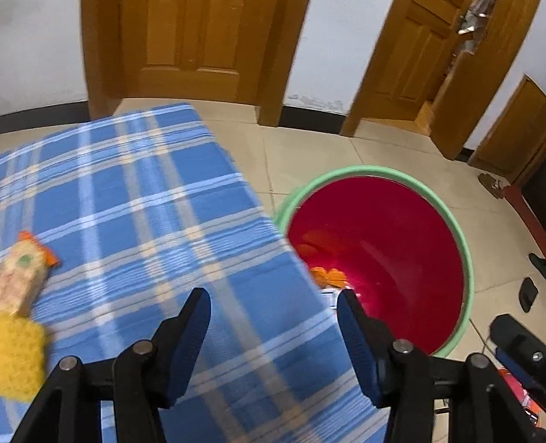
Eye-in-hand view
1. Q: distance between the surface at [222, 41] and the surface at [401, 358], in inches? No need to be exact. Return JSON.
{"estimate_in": 57}
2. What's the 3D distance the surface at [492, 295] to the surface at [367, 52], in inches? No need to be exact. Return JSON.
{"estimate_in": 50}
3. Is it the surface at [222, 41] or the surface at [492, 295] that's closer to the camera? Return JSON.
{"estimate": "surface at [492, 295]"}
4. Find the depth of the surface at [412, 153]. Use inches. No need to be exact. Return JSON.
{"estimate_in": 60}
